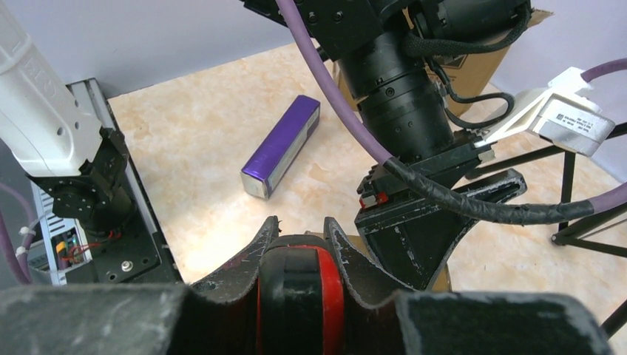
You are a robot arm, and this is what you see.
How far does the camera sit from the point at column 333, row 269? I need it in centimeters.
=> 8.6 cm.
camera distance: the point at column 306, row 161 less than the point at column 280, row 263? Reply YES or NO.
=> NO.
Is distance camera to the point at column 488, row 228 smaller than 120 cm? Reply YES or NO.
=> YES.
how far apart the point at column 333, row 269 and the point at column 306, row 161
I need it in centimeters.
=> 44.6 cm.
how much deeper in the frame is the point at column 148, row 264 than the point at column 27, row 147
I need it in centimeters.
=> 12.1 cm.
